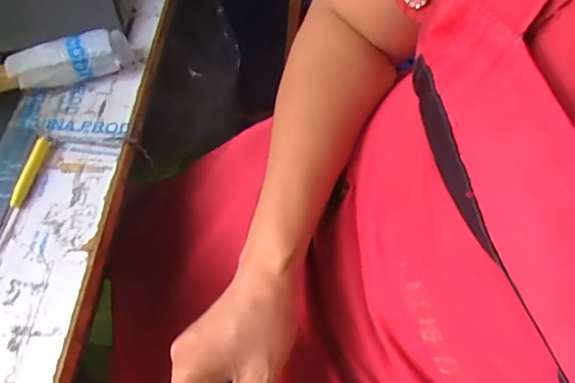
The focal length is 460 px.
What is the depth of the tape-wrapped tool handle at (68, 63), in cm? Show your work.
Edges: (8, 77), (130, 45)
Real size ≈ 12.9 cm
Apparent size = √((130 − 8)² + (77 − 45)²) = 126 px
Depth = focal length × real size ÷ apparent size = 460 × 12.9 ÷ 126 = 47.1 cm
